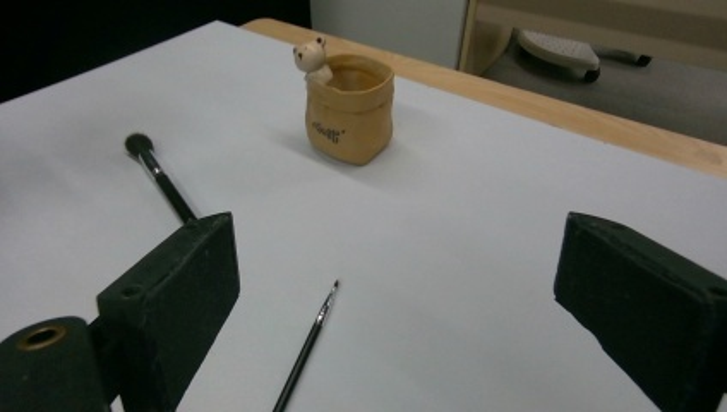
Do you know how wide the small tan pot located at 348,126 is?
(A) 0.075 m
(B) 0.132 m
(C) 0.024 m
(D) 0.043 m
A
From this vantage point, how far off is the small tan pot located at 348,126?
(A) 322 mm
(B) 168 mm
A
